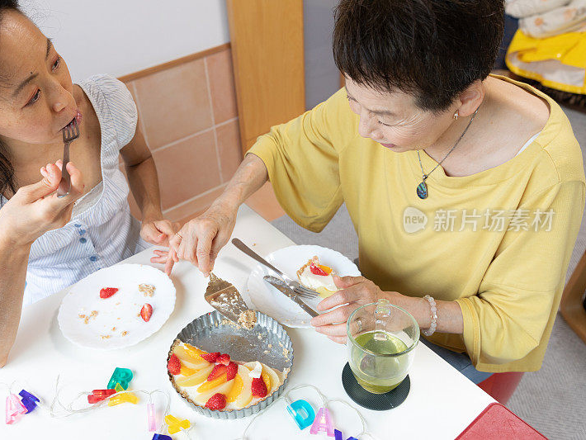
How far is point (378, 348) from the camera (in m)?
0.88
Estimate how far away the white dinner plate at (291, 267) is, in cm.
113.1
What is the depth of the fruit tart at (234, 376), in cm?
89.7
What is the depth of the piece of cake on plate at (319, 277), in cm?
112.9
